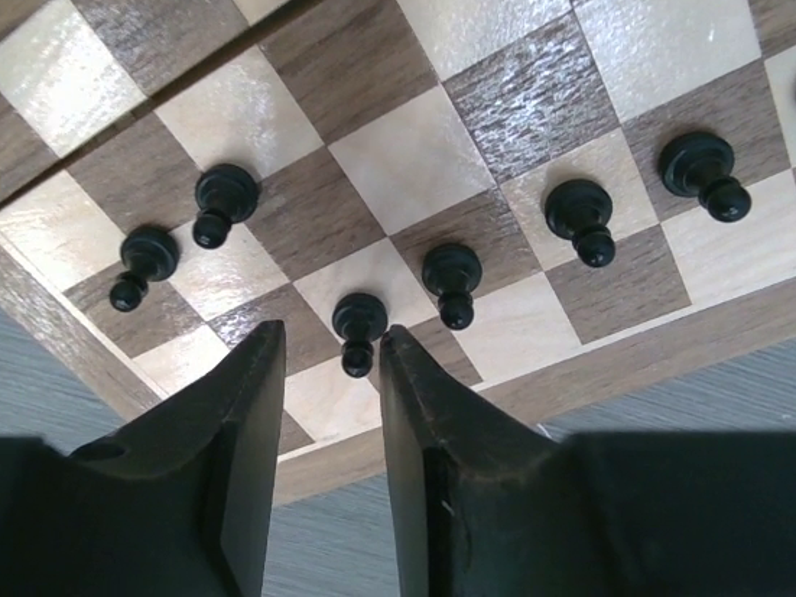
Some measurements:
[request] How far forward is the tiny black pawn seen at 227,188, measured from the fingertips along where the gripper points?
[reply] 28 millimetres
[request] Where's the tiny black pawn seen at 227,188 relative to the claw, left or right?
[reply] left
